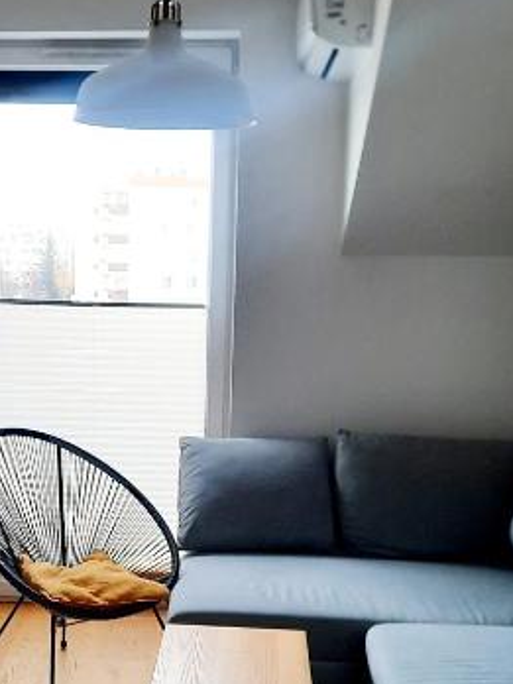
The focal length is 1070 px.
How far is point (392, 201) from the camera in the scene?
358 cm

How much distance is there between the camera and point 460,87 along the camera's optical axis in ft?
10.2

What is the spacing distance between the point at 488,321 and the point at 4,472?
1.77 meters

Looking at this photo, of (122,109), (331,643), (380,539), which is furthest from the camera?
(380,539)

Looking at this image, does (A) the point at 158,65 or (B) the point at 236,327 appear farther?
(B) the point at 236,327

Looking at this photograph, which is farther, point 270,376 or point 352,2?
point 270,376

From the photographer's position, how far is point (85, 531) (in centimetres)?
357

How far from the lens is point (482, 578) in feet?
11.0

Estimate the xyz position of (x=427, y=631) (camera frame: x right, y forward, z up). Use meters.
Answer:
(0.45, 2.83, -0.77)

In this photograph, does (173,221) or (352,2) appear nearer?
(352,2)

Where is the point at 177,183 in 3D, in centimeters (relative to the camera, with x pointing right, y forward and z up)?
(-30, 401, 59)

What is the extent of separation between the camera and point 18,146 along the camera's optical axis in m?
4.01

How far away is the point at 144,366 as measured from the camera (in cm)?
406

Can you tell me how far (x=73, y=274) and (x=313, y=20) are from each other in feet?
4.57

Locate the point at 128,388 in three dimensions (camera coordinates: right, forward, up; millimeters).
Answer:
(-490, 4059, -177)

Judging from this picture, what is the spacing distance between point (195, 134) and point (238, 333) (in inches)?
29.4

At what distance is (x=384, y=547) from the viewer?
3.55 m

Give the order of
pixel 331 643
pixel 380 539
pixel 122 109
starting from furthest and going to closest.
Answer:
pixel 380 539 > pixel 331 643 > pixel 122 109

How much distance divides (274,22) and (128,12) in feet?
1.67

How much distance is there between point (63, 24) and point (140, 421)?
1470mm

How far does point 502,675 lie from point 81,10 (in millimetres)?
2614

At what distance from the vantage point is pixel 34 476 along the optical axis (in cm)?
358

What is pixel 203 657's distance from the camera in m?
2.61
